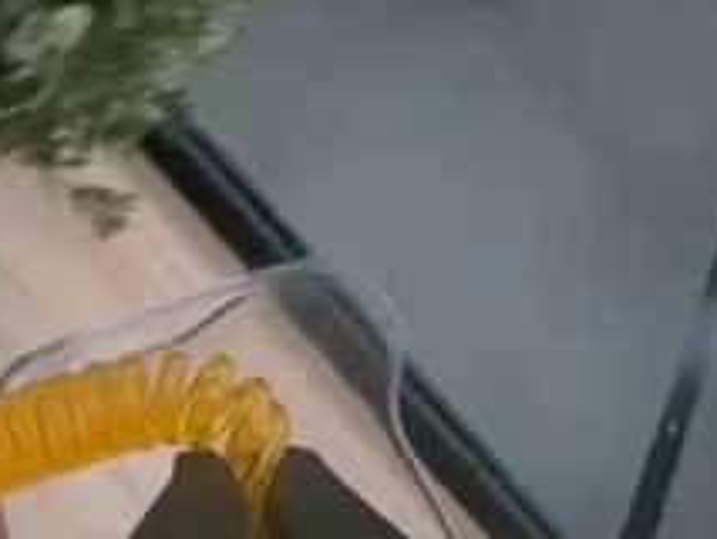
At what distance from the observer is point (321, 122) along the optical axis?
213.4cm

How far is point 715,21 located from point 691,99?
1.820 ft

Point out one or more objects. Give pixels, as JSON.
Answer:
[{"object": "orange spring keychain", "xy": [28, 486]}]

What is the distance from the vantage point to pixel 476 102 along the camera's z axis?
8.376 ft

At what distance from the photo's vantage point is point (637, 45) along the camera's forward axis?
328.6 centimetres

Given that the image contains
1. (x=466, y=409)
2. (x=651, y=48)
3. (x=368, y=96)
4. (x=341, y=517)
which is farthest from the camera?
(x=651, y=48)

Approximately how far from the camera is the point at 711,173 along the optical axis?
321.7 cm

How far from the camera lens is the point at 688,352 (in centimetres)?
265.6

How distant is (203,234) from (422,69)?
203.8 centimetres

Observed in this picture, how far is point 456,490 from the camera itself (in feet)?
1.670

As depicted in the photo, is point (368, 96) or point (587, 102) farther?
point (587, 102)

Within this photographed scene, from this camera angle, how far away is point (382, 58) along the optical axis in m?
2.381

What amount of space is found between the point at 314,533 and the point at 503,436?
6.574ft

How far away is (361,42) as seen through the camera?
236.6cm

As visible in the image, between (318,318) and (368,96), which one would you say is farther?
(368,96)

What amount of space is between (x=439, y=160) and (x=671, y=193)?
0.892 metres

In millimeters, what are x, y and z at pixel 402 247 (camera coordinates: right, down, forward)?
(71, -39, 2121)

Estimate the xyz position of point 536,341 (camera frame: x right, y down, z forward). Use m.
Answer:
(0.337, 0.146, 2.269)
